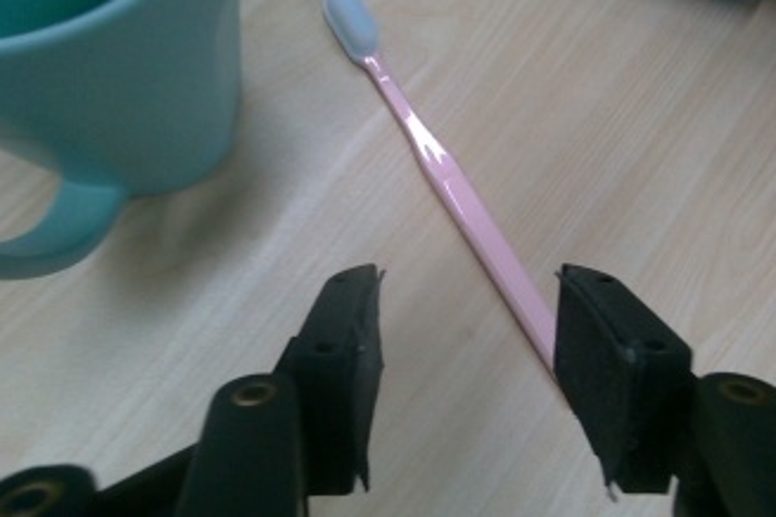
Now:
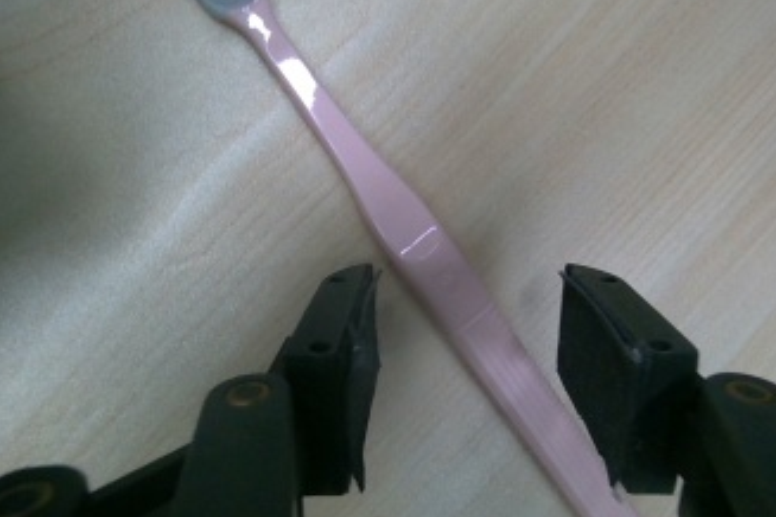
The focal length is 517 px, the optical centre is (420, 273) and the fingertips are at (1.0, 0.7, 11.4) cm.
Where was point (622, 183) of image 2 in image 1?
[575, 131]
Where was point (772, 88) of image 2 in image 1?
[651, 76]
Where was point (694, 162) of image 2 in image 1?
[615, 117]
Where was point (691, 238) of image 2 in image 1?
[623, 160]
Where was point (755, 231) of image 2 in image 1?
[662, 154]
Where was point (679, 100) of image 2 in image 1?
[599, 86]
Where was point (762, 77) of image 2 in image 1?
[644, 71]
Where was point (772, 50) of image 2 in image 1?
[646, 58]
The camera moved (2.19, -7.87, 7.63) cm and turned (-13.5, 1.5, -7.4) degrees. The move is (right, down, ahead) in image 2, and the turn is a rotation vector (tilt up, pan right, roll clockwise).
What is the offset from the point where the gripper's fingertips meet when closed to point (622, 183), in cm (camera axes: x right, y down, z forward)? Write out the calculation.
Same point in image 1: (575, 131)
Lens distortion: small
Without the rotation = (575, 131) rotated by (13.5, -1.5, 7.4) degrees = (601, 14)
Shift in y = 14 - 183 = -169 px
Pixels from centre = 14 - 273 = -259 px
Depth = (focal length × move down - pixels from centre × move ahead) / shift = (517 × (-7.87) - (-259) × 7.63) / (-169) = (-4068.79 - (-1976.17)) / (-169) = -2092.62 / (-169) = 12.4 cm
Right of the camera = (x - centre x) × depth / focal length = (622 - 420) × 12.4 / 517 = 4.8 cm
Down from the camera = (y - centre y) × depth / focal length = (183 - 273) × 12.4 / 517 = -2.2 cm
From the fingertips = (right, down, depth) - fingertips = (4.8, -2.2, 12.4) - (1.0, 0.7, 11.4) = (3.8, -2.9, 1.0) cm
If I closed now, would that point be between the fingertips? no
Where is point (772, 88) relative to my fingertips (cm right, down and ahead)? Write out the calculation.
Same point in image 1: (651, 76)
Lens distortion: small
Without the rotation = (651, 76) rotated by (13.5, -1.5, 7.4) degrees = (696, -40)
Shift in y = -40 - 88 = -128 px
Pixels from centre = -40 - 273 = -313 px
Depth = (focal length × move down - pixels from centre × move ahead) / shift = (517 × (-7.87) - (-313) × 7.63) / (-128) = (-4068.79 - (-2388.19)) / (-128) = -1680.6 / (-128) = 13.1 cm
Right of the camera = (x - centre x) × depth / focal length = (772 - 420) × 13.1 / 517 = 8.9 cm
Down from the camera = (y - centre y) × depth / focal length = (88 - 273) × 13.1 / 517 = -4.7 cm
From the fingertips = (right, down, depth) - fingertips = (8.9, -4.7, 13.1) - (1.0, 0.7, 11.4) = (7.9, -5.4, 1.7) cm
If I closed now, would that point be between the fingertips? no
